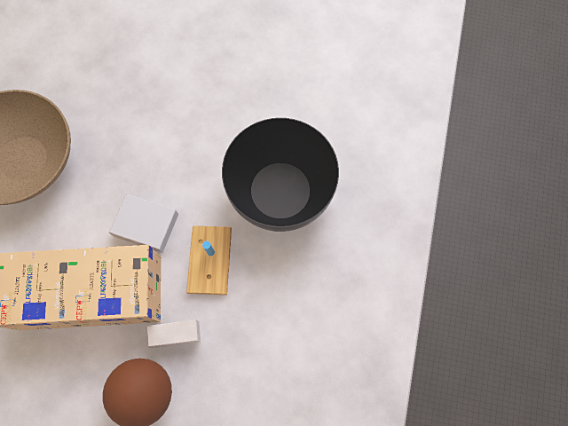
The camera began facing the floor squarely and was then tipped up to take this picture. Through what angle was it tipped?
17°
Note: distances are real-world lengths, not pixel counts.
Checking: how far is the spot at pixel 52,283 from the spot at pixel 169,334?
0.127 meters
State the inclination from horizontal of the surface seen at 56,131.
36°
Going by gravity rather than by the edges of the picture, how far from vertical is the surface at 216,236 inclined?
90°
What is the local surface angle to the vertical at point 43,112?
46°
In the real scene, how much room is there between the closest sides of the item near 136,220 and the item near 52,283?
0.004 meters
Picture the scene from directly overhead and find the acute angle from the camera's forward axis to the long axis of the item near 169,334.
82°
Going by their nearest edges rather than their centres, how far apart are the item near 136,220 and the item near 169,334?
0.081 meters
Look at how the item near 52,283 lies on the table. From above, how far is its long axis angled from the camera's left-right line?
3°
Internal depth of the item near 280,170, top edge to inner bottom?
0.063 meters
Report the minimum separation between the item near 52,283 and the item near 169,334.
0.004 meters
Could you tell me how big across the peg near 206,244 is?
0.009 meters
